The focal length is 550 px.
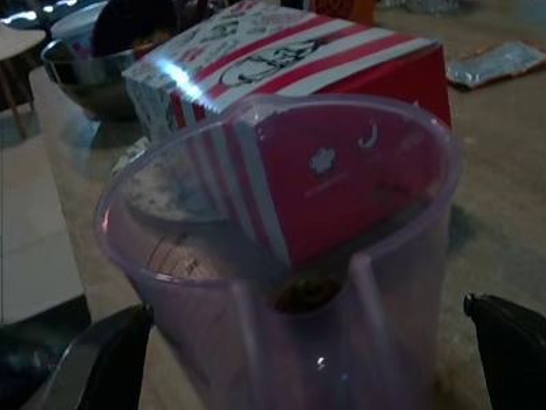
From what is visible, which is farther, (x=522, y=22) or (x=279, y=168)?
(x=522, y=22)

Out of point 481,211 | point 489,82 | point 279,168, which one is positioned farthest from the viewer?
point 489,82

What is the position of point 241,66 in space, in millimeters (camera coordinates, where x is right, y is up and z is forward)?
(-16, 71, 280)

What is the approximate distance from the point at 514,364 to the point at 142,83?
278mm

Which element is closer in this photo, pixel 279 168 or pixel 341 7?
pixel 279 168

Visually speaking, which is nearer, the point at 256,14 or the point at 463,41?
the point at 256,14

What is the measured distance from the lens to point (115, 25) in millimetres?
487

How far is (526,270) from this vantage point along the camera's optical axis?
25.0 cm

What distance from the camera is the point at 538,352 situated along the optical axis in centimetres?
8.5

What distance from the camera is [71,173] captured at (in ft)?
1.591

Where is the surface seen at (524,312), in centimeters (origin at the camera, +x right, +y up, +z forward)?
(4.5, -1.9, 9.7)

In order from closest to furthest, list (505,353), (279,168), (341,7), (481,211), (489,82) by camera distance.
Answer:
(505,353)
(279,168)
(481,211)
(489,82)
(341,7)

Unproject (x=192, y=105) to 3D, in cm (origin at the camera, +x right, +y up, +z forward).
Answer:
(-3.9, 4.8, 26.3)

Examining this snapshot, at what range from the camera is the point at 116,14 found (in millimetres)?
484

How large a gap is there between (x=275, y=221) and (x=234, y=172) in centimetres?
2.8

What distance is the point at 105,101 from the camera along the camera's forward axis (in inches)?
19.81

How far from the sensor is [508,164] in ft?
1.073

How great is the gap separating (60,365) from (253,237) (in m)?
0.155

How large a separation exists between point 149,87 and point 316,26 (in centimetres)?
10.1

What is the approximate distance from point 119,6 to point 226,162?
0.335 metres

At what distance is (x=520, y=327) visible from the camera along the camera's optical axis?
91 millimetres

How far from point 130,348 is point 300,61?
0.643 feet

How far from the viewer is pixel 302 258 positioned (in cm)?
23.8
